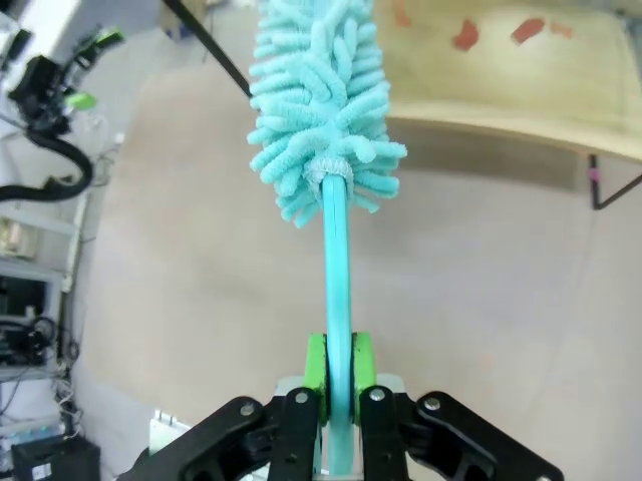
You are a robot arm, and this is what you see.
distance from the teal duster at x=318, y=100 to the surface at x=575, y=66?
Answer: The distance is about 31.3 centimeters.
Looking at this photo, is the surface at x=330, y=428 or the surface at x=478, y=303 farther from where the picture was taken?
Answer: The farther one is the surface at x=478, y=303.
Which one is farther, camera-wise: the surface at x=44, y=351 or the surface at x=328, y=416?
Answer: The surface at x=44, y=351 is farther.
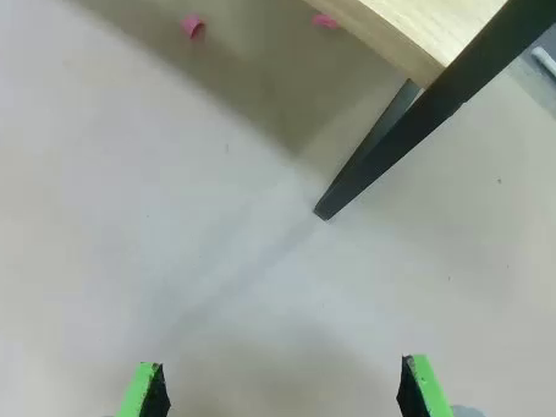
distance from the surface at x=461, y=148 to the surface at x=203, y=165?
Answer: The distance is about 18.2 centimeters.
Which one is farther, camera-wise: the surface at x=516, y=345 or the surface at x=88, y=412?
Answer: The surface at x=516, y=345 is farther.
